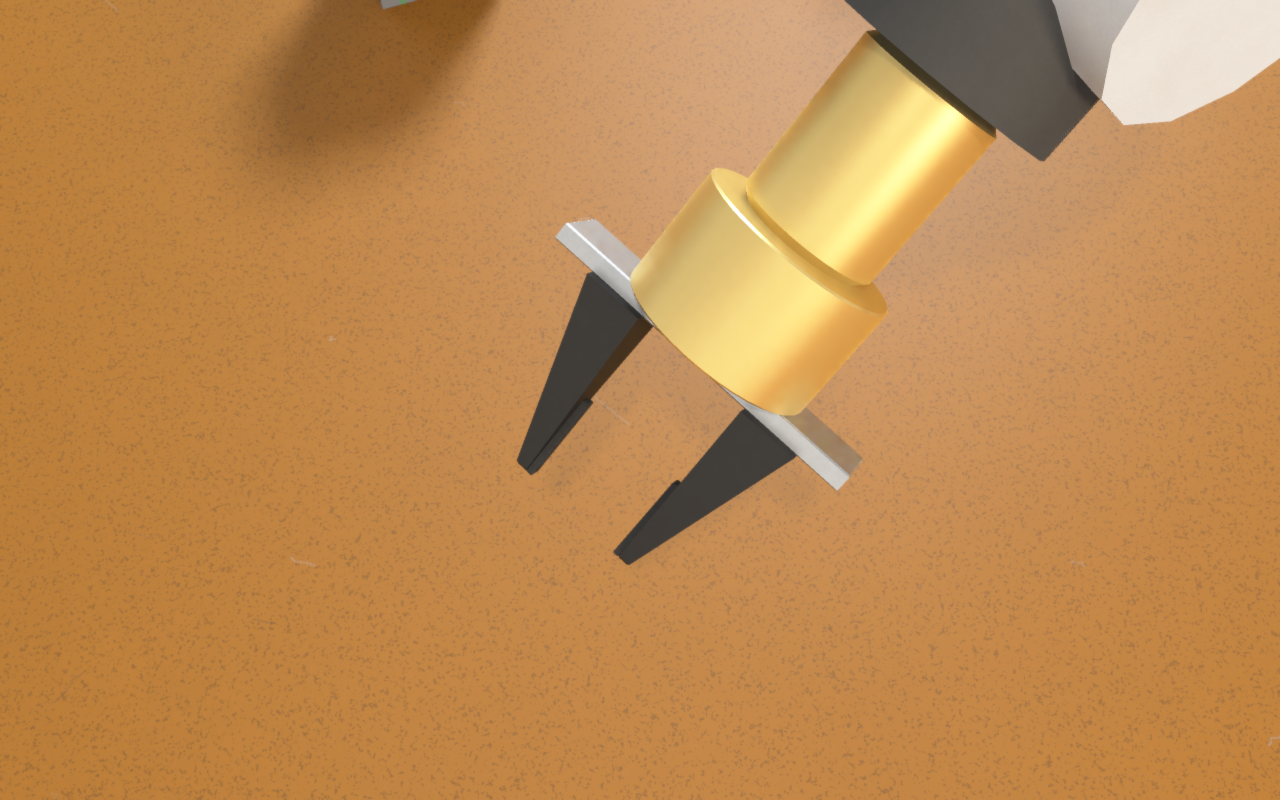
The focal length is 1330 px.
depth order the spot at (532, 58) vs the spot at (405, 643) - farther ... the spot at (532, 58)
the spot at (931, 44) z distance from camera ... 31 centimetres
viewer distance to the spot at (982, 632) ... 56 centimetres
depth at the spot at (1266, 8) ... 31 centimetres
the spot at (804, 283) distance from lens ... 34 centimetres
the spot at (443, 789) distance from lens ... 53 centimetres
